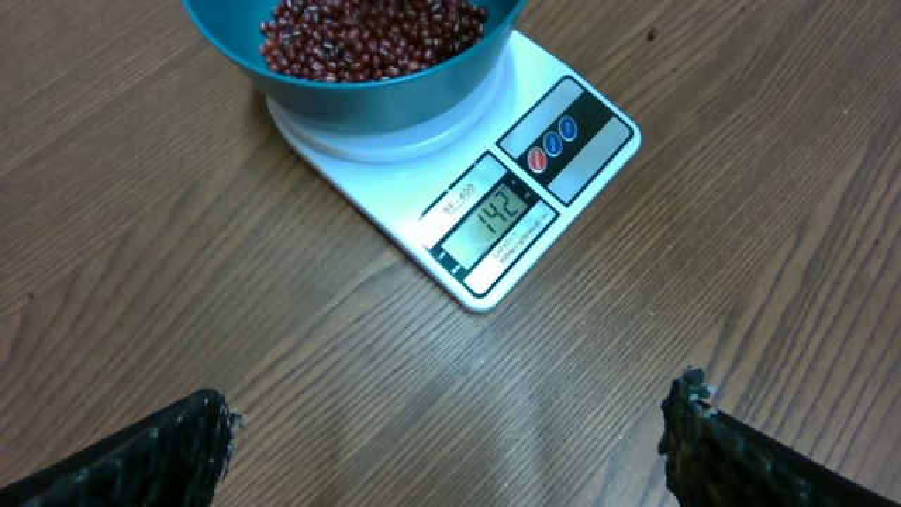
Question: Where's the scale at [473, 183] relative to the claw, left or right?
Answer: right

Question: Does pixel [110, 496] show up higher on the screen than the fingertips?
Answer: no

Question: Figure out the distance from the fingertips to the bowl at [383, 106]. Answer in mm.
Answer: 148

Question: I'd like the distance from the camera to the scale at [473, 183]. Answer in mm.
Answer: 257

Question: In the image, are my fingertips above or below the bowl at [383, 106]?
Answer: below

